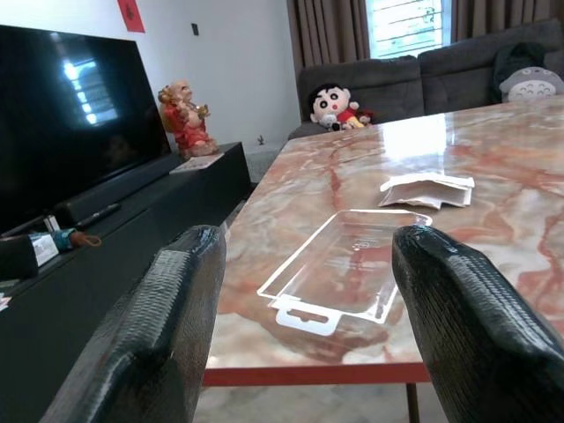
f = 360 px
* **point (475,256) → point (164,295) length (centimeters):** 6.0
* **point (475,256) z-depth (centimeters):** 7.1
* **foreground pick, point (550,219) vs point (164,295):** point (164,295)
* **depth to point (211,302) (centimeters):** 8.4
